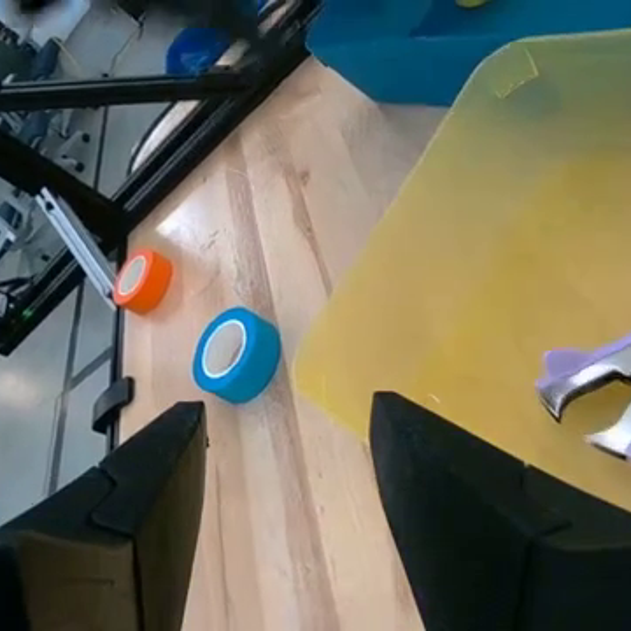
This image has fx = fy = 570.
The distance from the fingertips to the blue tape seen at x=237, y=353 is 26 centimetres.
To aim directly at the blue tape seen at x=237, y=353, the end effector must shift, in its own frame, down.
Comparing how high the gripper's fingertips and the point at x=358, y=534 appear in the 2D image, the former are higher.
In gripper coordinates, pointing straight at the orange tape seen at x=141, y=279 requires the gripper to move down.
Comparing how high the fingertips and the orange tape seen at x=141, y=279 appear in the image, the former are lower.
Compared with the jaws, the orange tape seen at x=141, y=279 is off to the left.
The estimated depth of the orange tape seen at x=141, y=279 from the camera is 53 centimetres.
